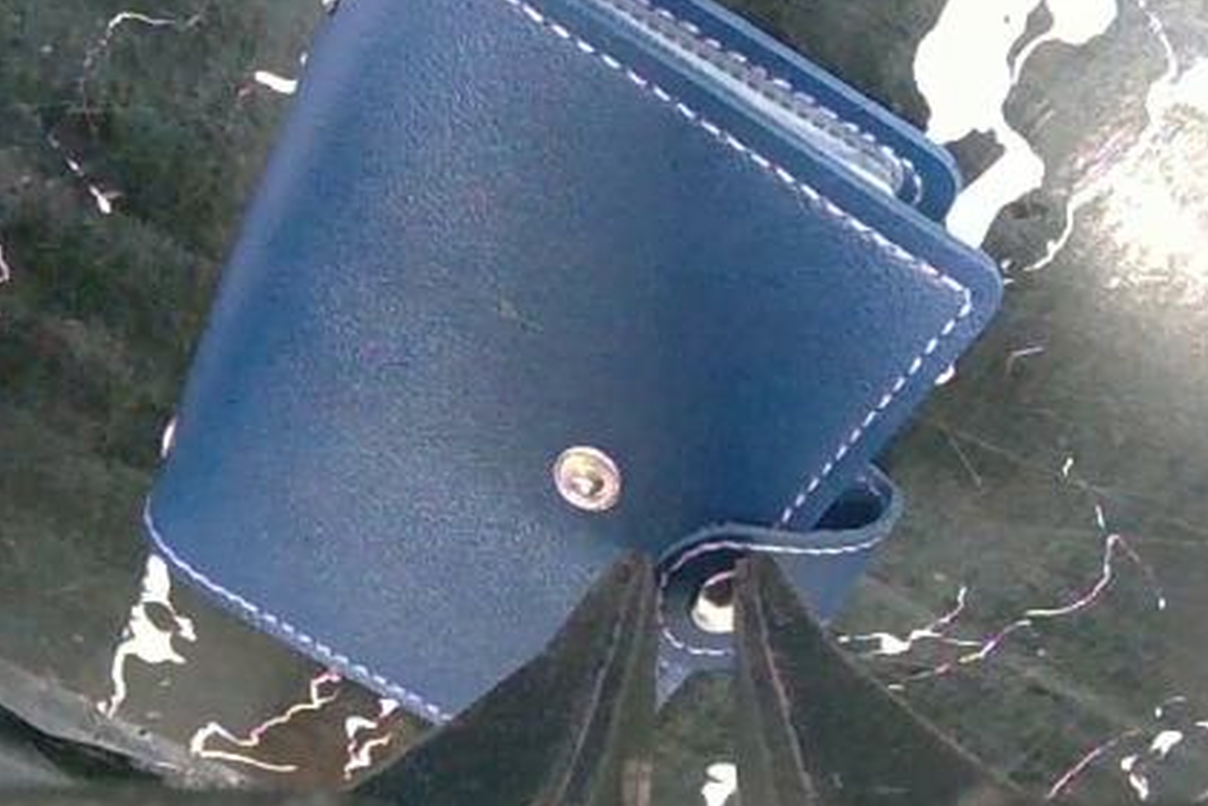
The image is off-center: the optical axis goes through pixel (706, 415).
**Question:** Relative to the camera, what is the 3D location of the metal stud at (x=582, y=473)? Give three values in inches along the axes x right, y down, z forward.
**Answer:** [-0.6, 0.3, 6.1]

